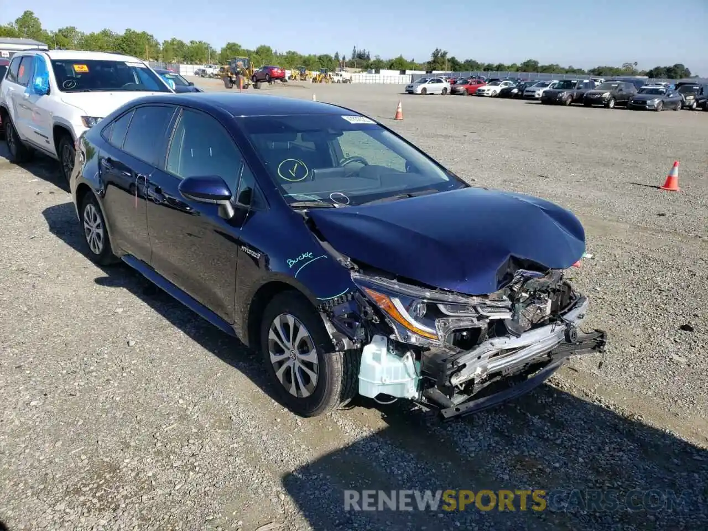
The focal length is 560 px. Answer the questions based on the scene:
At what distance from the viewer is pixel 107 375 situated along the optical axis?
3.73 meters

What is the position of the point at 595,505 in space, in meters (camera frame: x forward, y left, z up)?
(2.73, -1.18, -1.17)

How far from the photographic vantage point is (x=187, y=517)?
2.60 m

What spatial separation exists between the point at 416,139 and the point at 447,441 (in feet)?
43.8

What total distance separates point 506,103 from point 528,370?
35.5m

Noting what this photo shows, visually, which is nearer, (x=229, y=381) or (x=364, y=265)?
(x=364, y=265)

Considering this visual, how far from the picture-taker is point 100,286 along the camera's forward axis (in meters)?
5.17

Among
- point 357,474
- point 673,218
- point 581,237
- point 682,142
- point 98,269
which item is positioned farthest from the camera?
point 682,142

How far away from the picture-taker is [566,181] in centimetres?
1050

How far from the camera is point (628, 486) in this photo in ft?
9.39

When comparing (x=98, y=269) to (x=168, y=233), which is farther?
(x=98, y=269)

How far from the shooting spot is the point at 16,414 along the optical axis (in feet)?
10.8

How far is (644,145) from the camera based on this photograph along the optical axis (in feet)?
52.7

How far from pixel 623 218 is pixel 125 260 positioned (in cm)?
659

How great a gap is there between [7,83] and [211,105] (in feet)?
27.2

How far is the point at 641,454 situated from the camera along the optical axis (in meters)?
3.11

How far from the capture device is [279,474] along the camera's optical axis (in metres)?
2.89

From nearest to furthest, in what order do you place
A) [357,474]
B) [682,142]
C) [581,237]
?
[357,474]
[581,237]
[682,142]

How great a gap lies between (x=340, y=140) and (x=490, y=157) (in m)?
9.44

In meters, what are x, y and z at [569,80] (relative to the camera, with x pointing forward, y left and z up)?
(36.22, -13.92, 11.92)

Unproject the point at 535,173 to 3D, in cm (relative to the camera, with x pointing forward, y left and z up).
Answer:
(1122, -363, 184)

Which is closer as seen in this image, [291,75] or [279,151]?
[279,151]

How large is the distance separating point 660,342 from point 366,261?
283 cm
